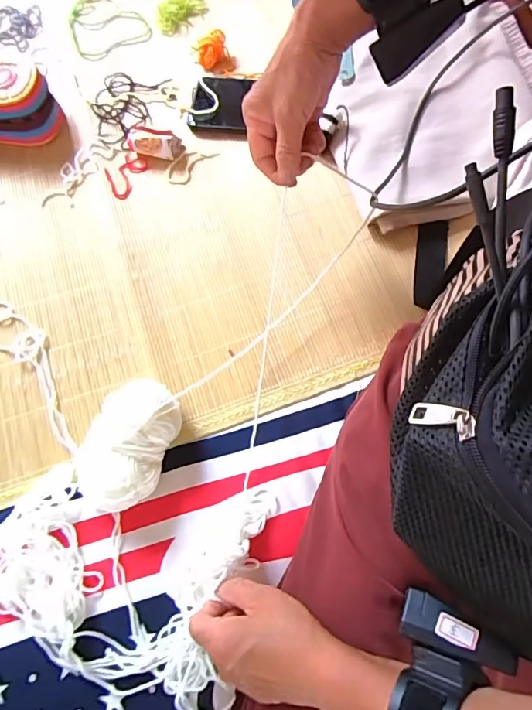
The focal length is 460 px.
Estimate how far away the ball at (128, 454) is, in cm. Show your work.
Endpoints: (163, 384), (97, 512)
True span ≈ 13.5 cm
Span in the image = √((163 − 97)² + (512 − 384)²) = 144 px
Depth = focal length × true span ÷ span in the image = 460 × 13.5 ÷ 144 = 43.1 cm
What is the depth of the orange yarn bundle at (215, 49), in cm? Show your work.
Endpoints: (210, 32), (226, 73)
True span ≈ 5.7 cm
Span in the image = √((226 − 210)² + (73 − 32)²) = 44 px
Depth = focal length × true span ÷ span in the image = 460 × 5.7 ÷ 44 = 59.6 cm
